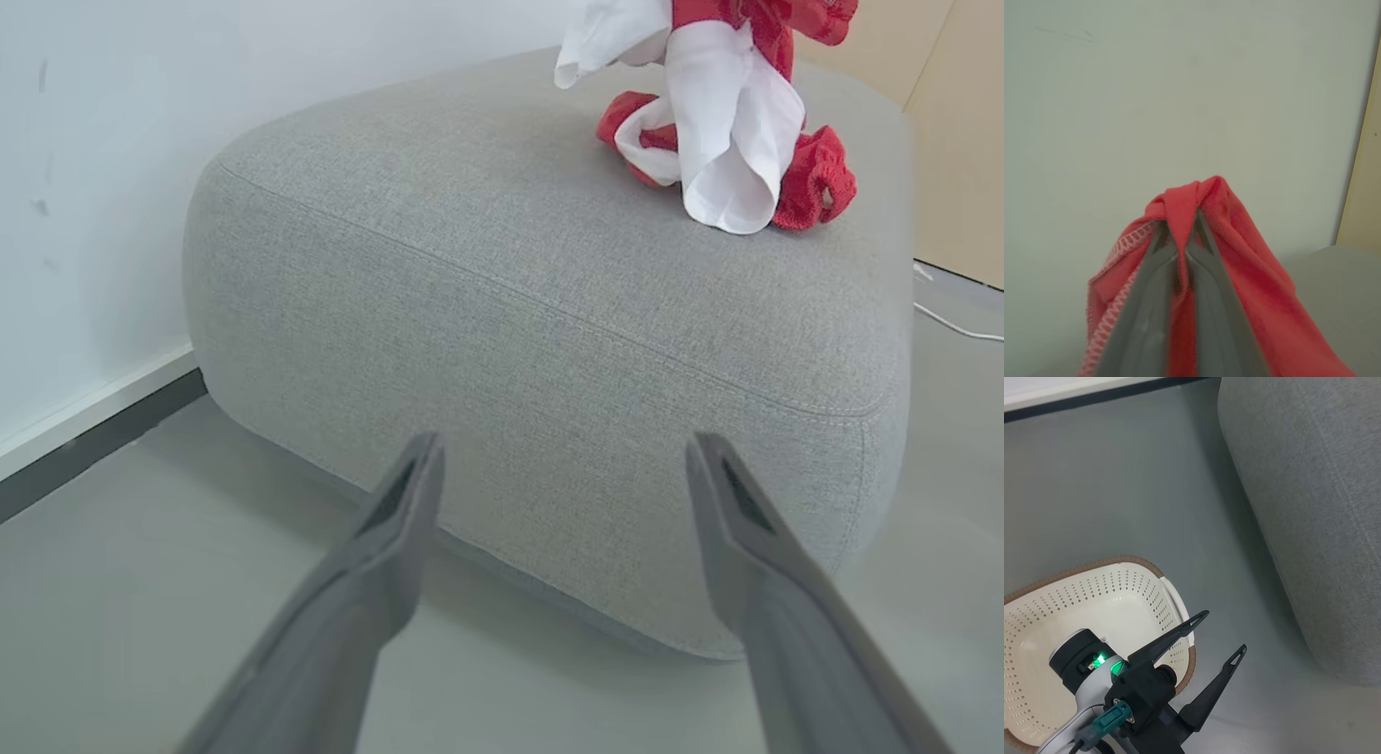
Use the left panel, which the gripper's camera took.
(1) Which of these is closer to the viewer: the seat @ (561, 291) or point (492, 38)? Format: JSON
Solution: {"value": "seat @ (561, 291)"}
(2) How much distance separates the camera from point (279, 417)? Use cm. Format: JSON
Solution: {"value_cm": 51.0}
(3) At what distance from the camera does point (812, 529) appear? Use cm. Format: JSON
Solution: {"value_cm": 35.0}
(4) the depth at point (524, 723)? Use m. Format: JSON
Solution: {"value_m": 0.476}
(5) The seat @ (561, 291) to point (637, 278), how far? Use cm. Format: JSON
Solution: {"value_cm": 4.9}
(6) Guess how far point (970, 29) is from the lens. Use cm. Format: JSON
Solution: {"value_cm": 107.5}
